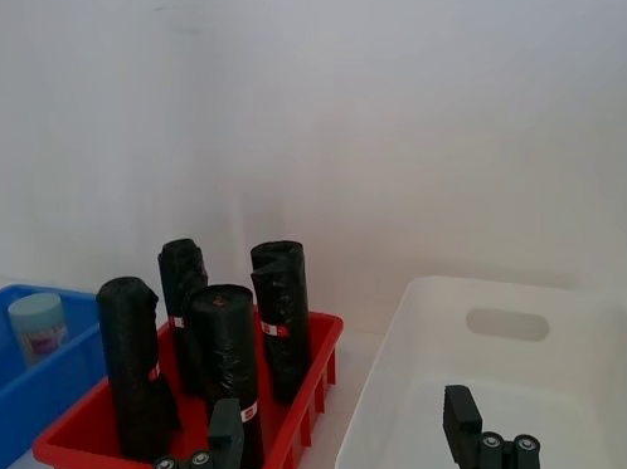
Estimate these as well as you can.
Input: Which is the more distant of pixel (183, 137) and pixel (558, 213)?
Output: pixel (183, 137)
Input: is pixel (6, 60) behind pixel (533, 170) depth-wise
Output: yep
Input: what is distance of pixel (76, 20) to the camera
Output: 59.3 centimetres
Input: Under 130 centimetres from the camera, pixel (231, 199)?
Output: yep
Input: Please report the distance between the lens and pixel (234, 112).
Output: 57.4 centimetres
